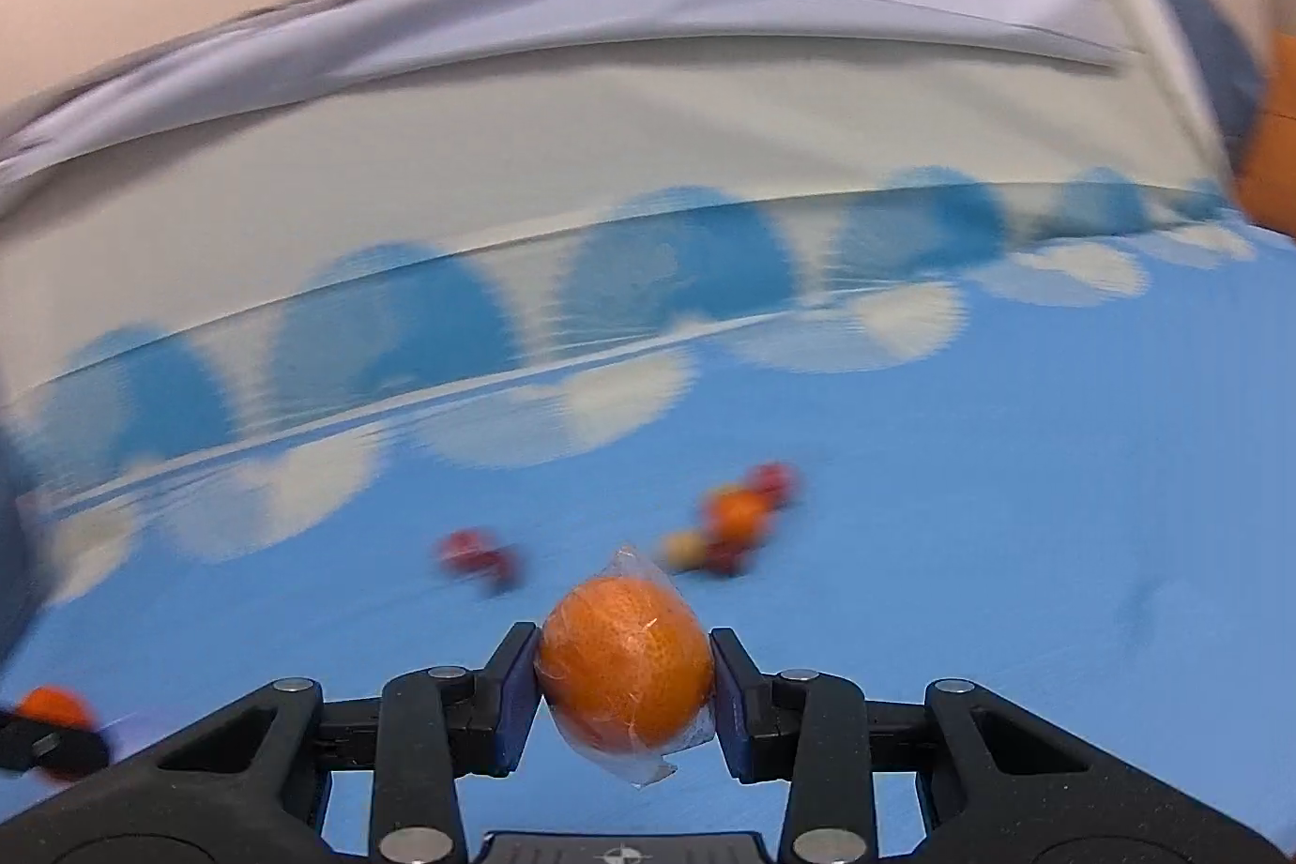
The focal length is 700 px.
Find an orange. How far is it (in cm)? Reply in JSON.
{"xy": [622, 659], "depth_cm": 11.8}
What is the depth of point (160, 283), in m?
0.582
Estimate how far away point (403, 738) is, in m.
0.077
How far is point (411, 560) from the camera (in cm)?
50.7
